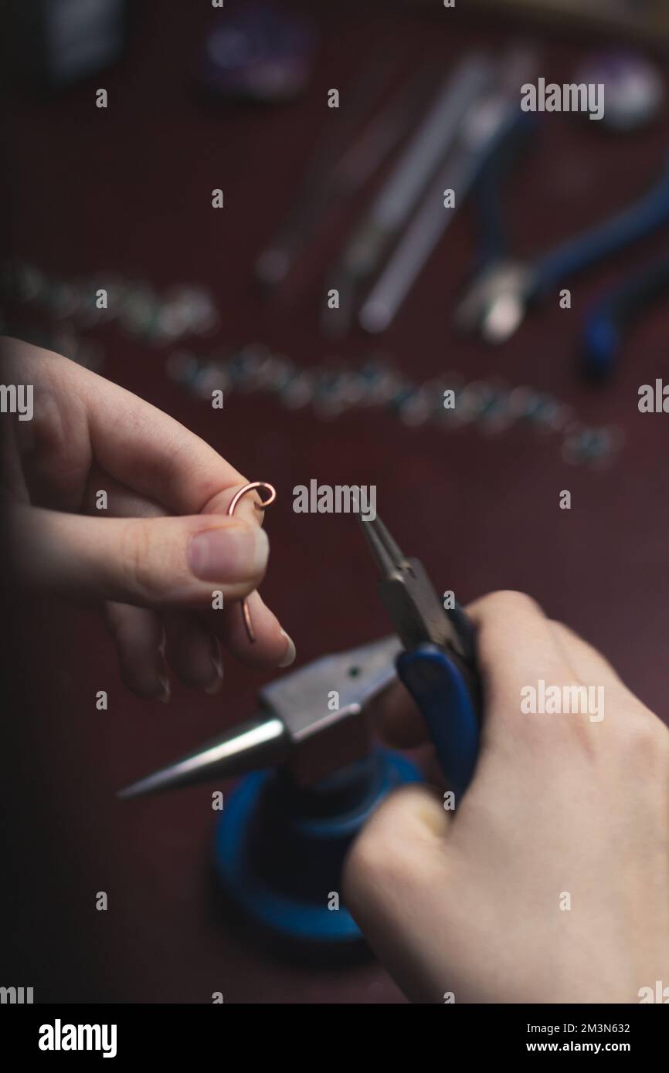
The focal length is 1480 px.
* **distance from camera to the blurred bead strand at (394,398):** 0.531 m
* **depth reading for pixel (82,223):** 0.603 m
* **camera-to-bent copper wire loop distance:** 0.372 m
